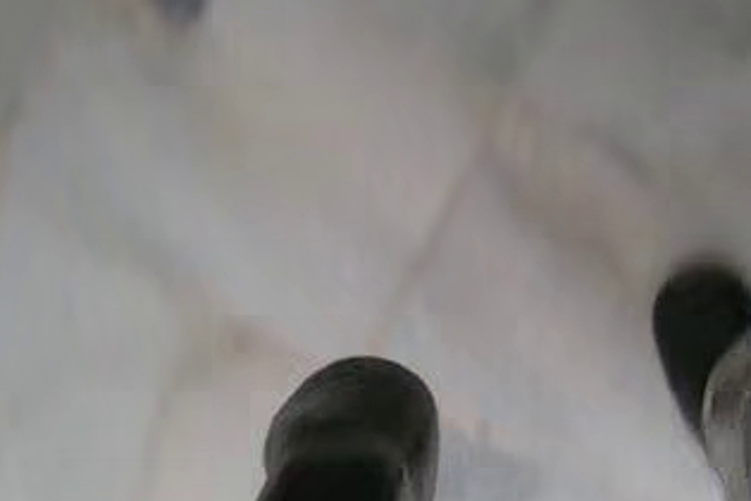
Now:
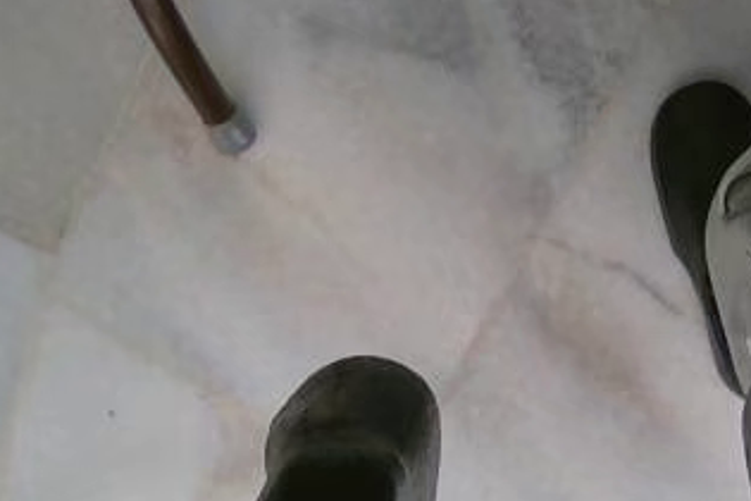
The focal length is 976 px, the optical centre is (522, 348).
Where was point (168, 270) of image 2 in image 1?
[120, 151]
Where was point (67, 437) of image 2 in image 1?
[26, 332]
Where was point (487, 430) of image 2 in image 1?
[458, 309]
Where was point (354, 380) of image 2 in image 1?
on the gripper
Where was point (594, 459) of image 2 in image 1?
[569, 335]
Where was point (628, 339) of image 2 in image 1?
[600, 208]
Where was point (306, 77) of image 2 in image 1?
out of view
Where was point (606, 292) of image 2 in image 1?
[576, 158]
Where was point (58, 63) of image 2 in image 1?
out of view
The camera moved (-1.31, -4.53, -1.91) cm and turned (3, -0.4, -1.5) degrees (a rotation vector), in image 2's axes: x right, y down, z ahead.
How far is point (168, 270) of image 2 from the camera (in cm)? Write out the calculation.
Same point in image 1: (120, 151)
Lens distortion: small
Without the rotation = (120, 151) rotated by (-3, 0.4, 1.5) degrees = (136, 194)
Shift in y = 194 - 270 = -76 px
Pixels from centre = 194 - 348 = -154 px
Depth = (focal length · move down - pixels from centre · move ahead) / shift = (976 · (-4.53) - (-154) · (-1.91)) / (-76) = (-4421.28 - 294.14) / (-76) = -4715.42 / (-76) = 62.0 cm
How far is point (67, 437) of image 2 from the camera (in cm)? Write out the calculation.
Same point in image 1: (26, 332)
Lens distortion: small
Without the rotation = (26, 332) rotated by (-3, 0.4, 1.5) degrees = (34, 370)
Shift in y = 370 - 437 = -67 px
Pixels from centre = 370 - 348 = 22 px
Depth = (focal length · move down - pixels from centre · move ahead) / shift = (976 · (-4.53) - 22 · (-1.91)) / (-67) = (-4421.28 - (-42.02)) / (-67) = -4379.26 / (-67) = 65.4 cm
